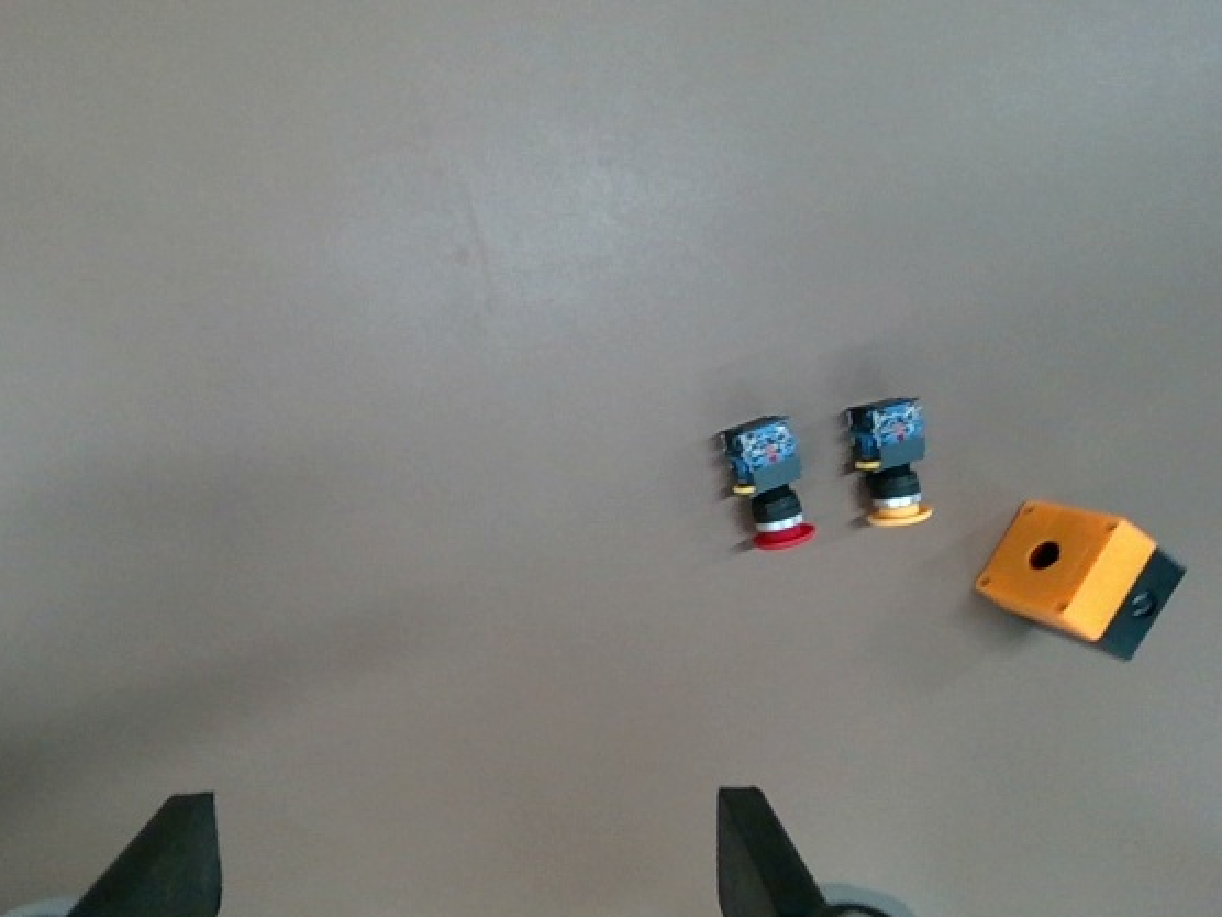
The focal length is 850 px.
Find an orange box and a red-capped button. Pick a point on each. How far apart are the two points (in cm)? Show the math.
Orange box: pixel (1073, 572), depth ≈ 52.2 cm
Red-capped button: pixel (776, 493), depth ≈ 51.4 cm
Difference in the image plane ≈ 19.4 cm
Depth difference = 52.2 − 51.4 = 0.8 cm
Distance = √(difference in the image plane² + depth difference²) = √(19.4² + 0.8²) = 19.4 cm
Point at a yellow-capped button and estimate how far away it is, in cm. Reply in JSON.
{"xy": [893, 473], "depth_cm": 53.3}
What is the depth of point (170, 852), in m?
0.13
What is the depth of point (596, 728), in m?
0.54
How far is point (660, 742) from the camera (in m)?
0.55
